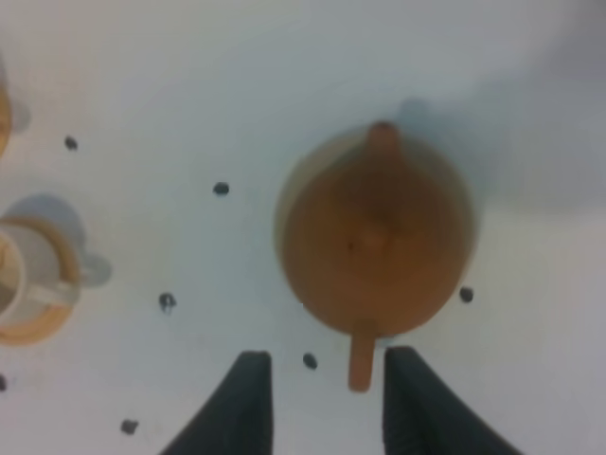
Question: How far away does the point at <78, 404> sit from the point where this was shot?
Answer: 332 millimeters

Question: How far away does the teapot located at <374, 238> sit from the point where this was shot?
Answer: 251 millimeters

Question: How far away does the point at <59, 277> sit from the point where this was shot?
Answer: 325 millimeters

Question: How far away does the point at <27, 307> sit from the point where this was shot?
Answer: 308 millimeters

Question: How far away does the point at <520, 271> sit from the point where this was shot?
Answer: 311 millimeters

